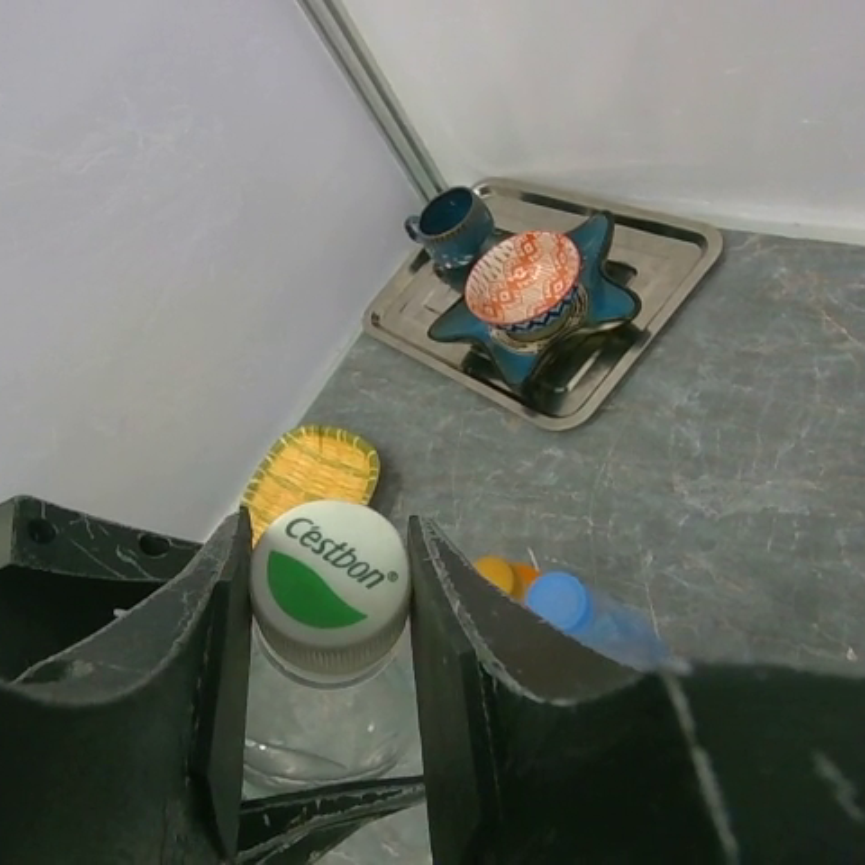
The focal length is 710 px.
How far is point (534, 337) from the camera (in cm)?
69.2
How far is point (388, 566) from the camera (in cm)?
13.5
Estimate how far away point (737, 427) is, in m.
0.58
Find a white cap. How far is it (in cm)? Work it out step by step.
Location: (330, 563)
Edges: (330, 501), (330, 683)
Size in the image = 683 − 501 = 182 px
Actual size ≈ 3.5 cm
Distance from the camera = focal length × actual size ÷ size in the image = 710 × 3.5 ÷ 182 = 13.7 cm
